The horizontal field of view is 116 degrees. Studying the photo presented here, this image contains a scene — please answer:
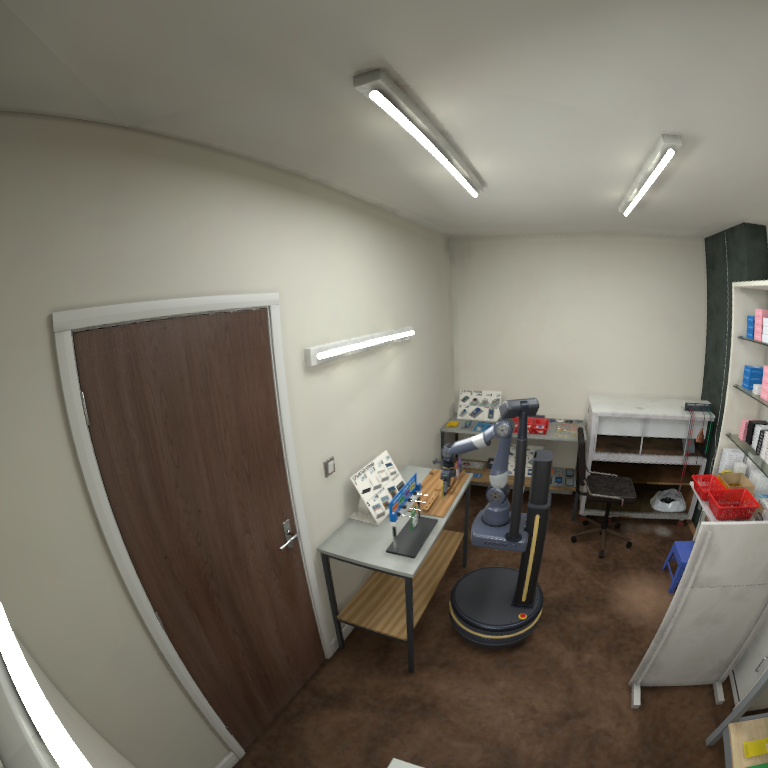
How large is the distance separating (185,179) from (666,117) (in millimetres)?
1592

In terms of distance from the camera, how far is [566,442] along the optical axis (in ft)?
11.370

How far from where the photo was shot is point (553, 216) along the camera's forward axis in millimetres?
2436

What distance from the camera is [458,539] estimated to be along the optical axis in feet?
8.344

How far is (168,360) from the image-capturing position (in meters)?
1.040

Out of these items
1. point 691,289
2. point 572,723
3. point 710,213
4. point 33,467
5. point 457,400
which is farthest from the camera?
point 457,400

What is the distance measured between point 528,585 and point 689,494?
7.210 feet

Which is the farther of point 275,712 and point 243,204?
point 275,712

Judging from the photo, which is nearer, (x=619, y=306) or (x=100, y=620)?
(x=100, y=620)

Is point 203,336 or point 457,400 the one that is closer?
point 203,336

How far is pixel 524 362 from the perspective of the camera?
11.496 feet

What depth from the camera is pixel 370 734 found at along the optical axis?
52.06 inches

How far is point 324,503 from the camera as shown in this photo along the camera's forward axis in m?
1.838

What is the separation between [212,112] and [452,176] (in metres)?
1.099

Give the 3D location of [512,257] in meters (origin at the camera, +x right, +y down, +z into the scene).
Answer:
(1.218, -1.199, 3.333)

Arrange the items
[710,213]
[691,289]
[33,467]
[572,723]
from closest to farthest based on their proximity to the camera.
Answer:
[33,467]
[572,723]
[710,213]
[691,289]

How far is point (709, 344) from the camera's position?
255.1 centimetres

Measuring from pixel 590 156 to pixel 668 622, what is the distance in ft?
6.995

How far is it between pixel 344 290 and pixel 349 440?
2.622 feet

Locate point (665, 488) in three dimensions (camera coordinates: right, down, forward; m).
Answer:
(2.840, 1.054, 3.008)

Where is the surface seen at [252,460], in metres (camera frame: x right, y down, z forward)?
(-0.507, 0.295, 1.390)

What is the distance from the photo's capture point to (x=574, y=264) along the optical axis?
3.087 meters

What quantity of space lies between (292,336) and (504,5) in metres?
1.397
